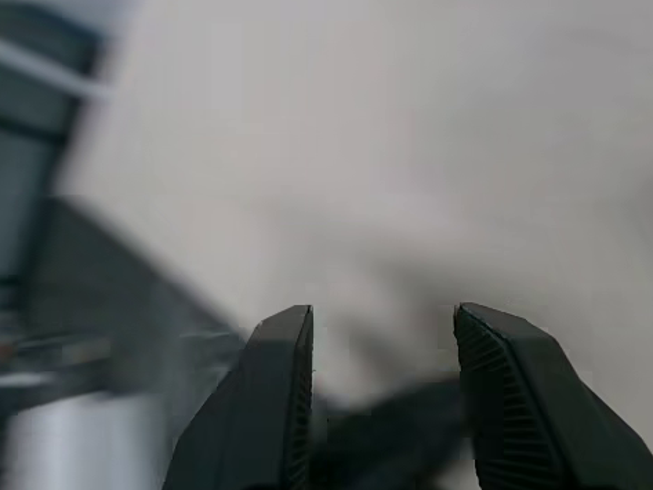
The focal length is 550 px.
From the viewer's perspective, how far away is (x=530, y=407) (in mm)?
66

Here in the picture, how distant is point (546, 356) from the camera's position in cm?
7.3

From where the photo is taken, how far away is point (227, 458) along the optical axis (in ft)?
0.20

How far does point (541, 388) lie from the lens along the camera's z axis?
2.66 inches

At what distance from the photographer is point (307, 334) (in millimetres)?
89

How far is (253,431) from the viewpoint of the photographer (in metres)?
0.06

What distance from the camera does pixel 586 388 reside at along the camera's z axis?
6.9cm

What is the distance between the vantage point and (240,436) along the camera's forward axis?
0.202 feet
